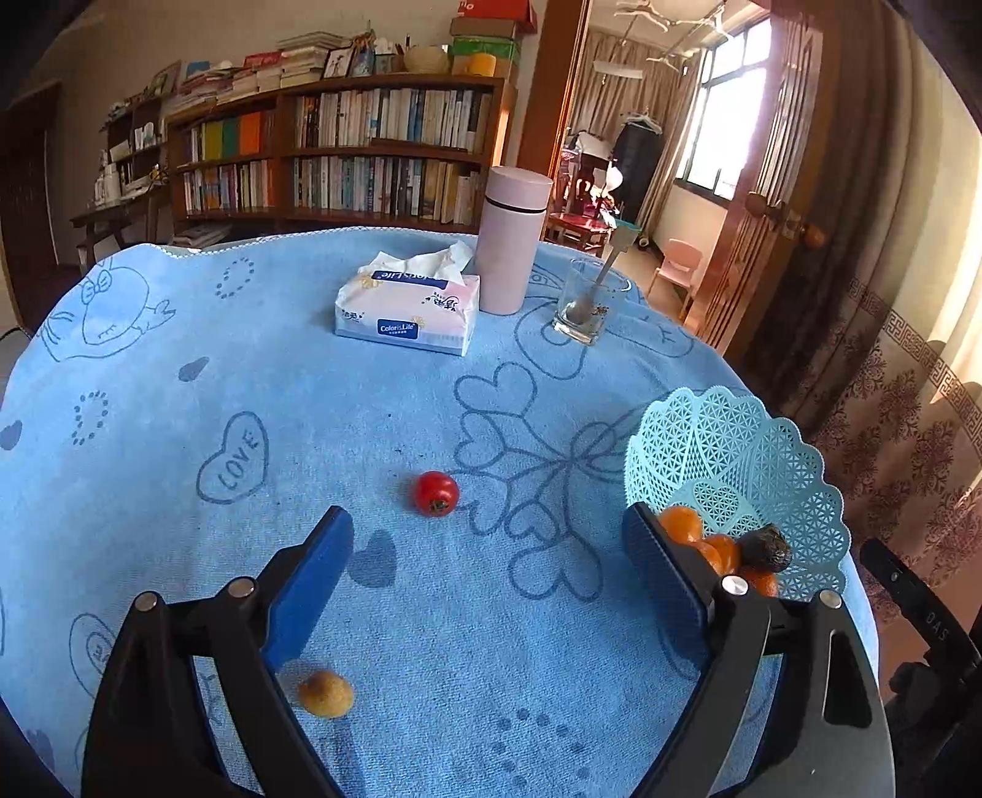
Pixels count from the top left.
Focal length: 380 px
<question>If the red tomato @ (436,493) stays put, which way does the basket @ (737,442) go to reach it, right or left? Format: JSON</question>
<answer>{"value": "left"}</answer>
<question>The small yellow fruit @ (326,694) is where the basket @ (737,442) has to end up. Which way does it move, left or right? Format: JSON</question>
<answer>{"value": "left"}</answer>
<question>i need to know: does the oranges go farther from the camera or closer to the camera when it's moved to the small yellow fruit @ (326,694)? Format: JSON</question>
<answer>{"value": "closer"}</answer>
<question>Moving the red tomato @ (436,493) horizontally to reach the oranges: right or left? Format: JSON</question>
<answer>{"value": "right"}</answer>
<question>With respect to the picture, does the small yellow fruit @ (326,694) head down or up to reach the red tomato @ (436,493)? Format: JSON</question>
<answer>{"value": "up"}</answer>
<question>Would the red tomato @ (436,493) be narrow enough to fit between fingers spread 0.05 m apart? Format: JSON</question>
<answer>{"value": true}</answer>
